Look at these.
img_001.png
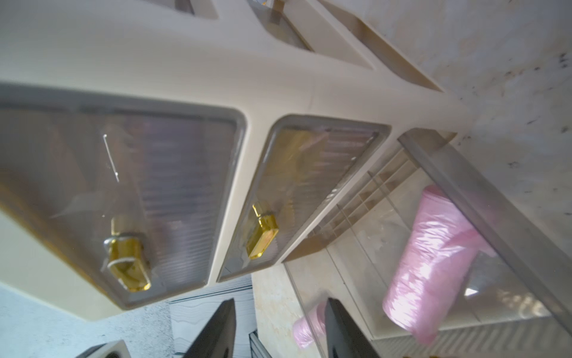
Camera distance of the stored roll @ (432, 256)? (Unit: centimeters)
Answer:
Roughly 12.5 centimeters.
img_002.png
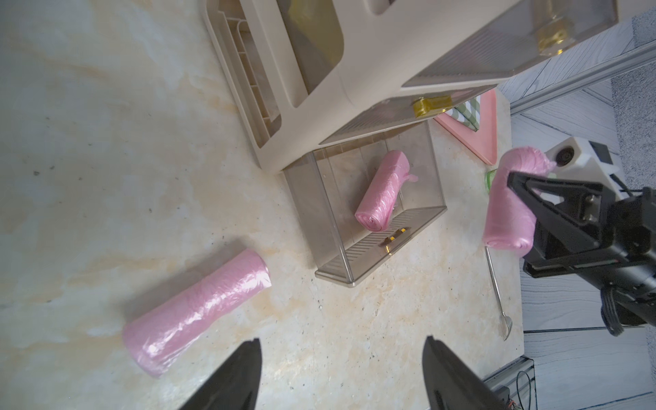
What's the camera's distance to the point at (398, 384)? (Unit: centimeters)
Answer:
It's about 32.0 centimeters away.
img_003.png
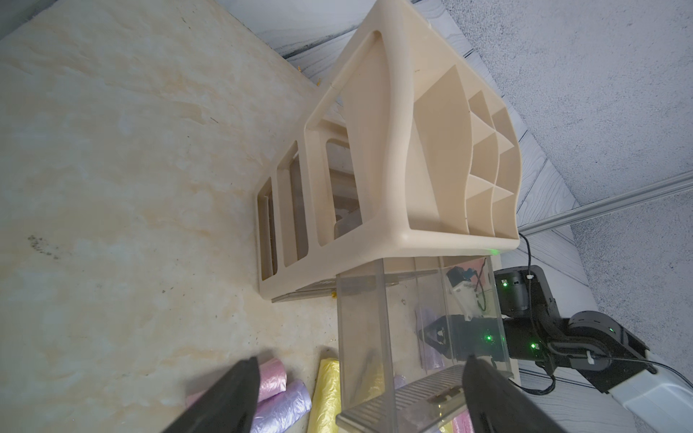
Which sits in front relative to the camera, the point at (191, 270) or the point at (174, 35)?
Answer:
The point at (191, 270) is closer.
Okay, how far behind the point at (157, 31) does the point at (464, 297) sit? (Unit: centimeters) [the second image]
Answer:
Roughly 26.2 centimeters.
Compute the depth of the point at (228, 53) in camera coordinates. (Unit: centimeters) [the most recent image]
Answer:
I'd say 40.6 centimeters.
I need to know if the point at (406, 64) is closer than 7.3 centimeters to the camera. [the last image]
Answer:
No
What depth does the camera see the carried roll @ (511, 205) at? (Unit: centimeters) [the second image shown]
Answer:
It's about 20.5 centimeters away.
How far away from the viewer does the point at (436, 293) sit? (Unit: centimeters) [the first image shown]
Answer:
Its depth is about 13.1 centimeters.
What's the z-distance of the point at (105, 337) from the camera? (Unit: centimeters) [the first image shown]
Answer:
Roughly 46.7 centimeters from the viewpoint.
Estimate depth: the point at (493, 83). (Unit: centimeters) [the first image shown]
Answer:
I'd say 12.6 centimeters.
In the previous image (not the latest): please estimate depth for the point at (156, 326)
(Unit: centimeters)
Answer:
It's roughly 15.3 centimeters from the lens.
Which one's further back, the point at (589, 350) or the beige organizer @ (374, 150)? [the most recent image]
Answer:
The point at (589, 350) sits farther back.
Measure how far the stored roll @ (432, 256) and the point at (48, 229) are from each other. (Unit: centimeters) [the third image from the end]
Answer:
Best guess: 18.8 centimeters.
